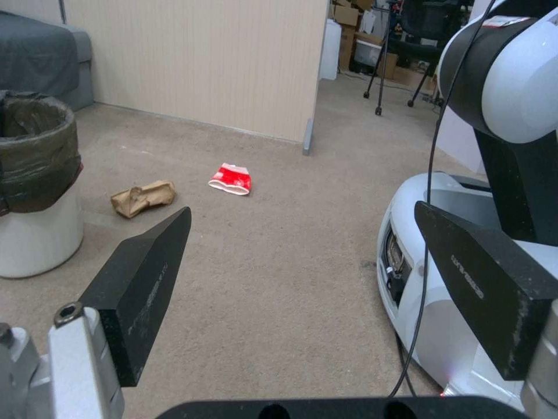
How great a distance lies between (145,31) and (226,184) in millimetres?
845

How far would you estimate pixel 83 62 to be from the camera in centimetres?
145.3

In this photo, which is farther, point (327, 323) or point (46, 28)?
point (46, 28)

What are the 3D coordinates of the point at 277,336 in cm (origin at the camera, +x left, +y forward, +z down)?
(0.9, 65.1, 21.5)

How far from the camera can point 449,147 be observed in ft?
5.999

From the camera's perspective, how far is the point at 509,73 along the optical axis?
45.4 centimetres

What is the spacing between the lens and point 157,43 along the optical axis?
57.20 inches

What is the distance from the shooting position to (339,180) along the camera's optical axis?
4.300ft

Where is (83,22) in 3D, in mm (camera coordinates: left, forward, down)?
(1022, 1444, -730)

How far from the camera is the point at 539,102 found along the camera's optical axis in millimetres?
441

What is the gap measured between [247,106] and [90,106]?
856 mm

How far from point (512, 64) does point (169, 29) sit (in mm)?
1447

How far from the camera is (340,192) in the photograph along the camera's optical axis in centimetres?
122.4

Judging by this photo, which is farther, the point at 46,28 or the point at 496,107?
the point at 46,28

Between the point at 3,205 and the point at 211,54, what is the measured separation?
1.092 m

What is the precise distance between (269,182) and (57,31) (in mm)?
1115

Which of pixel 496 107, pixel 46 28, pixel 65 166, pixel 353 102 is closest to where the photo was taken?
pixel 496 107

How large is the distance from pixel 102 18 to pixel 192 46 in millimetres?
467

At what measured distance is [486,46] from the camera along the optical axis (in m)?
0.498

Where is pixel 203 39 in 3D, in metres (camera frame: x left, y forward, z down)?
(0.396, 1.431, -0.655)

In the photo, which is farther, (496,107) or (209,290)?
(209,290)

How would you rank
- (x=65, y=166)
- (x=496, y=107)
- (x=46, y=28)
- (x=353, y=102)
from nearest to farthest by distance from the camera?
(x=496, y=107), (x=65, y=166), (x=46, y=28), (x=353, y=102)

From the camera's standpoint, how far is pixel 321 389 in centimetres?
57.2
